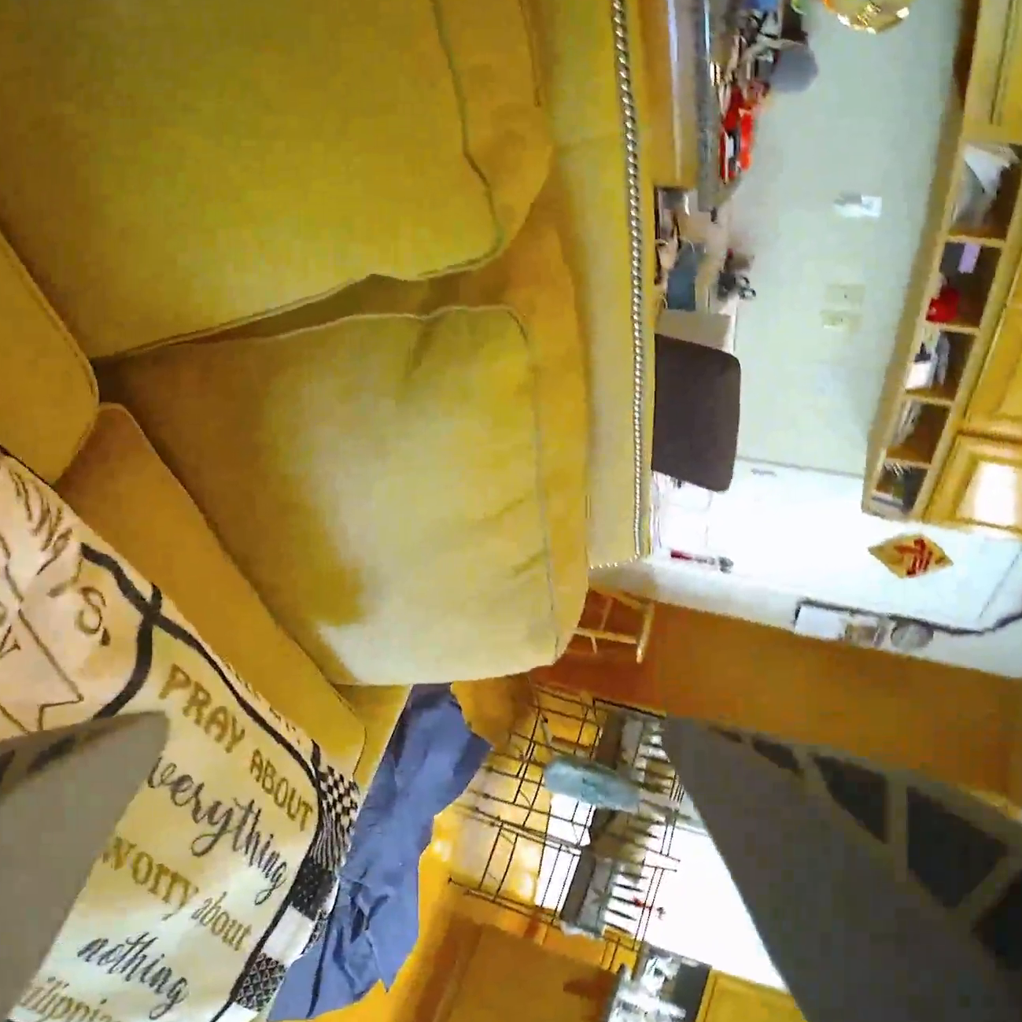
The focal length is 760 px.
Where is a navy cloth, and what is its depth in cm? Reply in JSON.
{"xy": [433, 752], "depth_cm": 296.7}
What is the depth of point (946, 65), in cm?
155.5
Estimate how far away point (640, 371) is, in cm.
86.1
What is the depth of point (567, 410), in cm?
72.3
